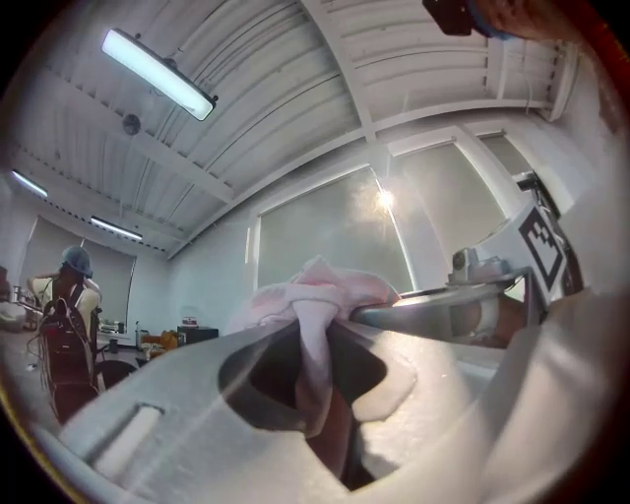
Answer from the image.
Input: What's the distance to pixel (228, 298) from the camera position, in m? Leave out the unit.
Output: 1.56
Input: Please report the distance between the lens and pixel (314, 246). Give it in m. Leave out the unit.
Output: 1.40
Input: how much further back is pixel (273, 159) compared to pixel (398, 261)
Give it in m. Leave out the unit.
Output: 0.53
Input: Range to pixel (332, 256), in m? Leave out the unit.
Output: 1.29
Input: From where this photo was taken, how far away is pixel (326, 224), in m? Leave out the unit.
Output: 1.41
